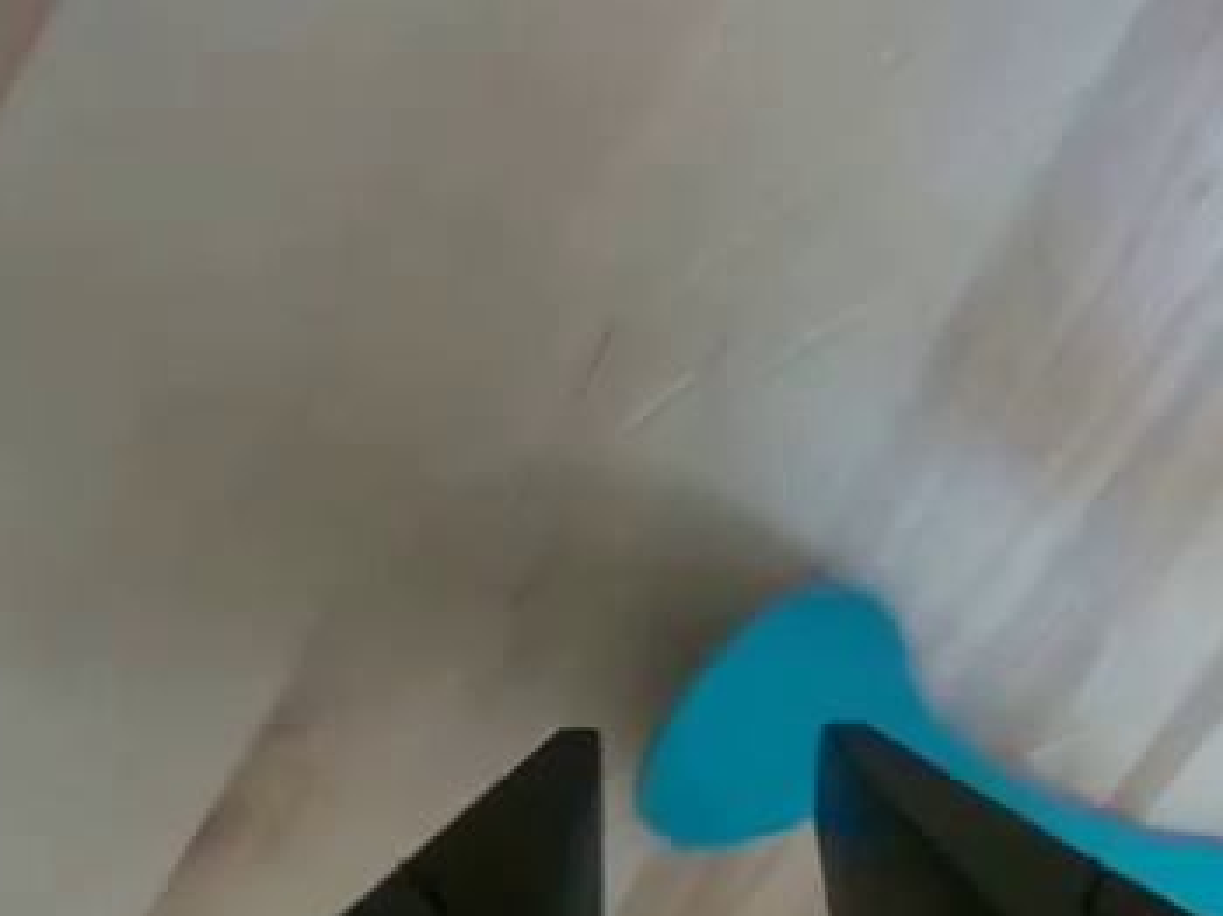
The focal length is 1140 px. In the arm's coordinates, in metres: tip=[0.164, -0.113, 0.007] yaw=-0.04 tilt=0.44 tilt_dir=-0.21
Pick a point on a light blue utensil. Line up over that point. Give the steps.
Light blue utensil: at (812, 669)
Where the gripper would land: (617, 665)
Gap right in the image ≈ 0.026 m
Gap up in the image ≈ -0.007 m
Image right, in the arm's axes = (cos(yaw), sin(yaw)) = (cos(-0.04), sin(-0.04)) = (0.999, -0.040)
Image up, in the arm's axes = (-sin(yaw), cos(yaw)) = (0.040, 0.999)
Move = gap right × image right + gap up × image up = 0.026 × (0.999, -0.040) + (-0.007) × (0.040, 0.999) = (0.026, -0.008) m
Goal = tip + move = (0.164, -0.113) + (0.026, -0.008) = (0.190, -0.121) m
Length of the move = √(0.026² + (-0.008)²) = 0.027 m
Lined up before moving (within 0.02 m)? 0.027 ≥ 0.02, so no
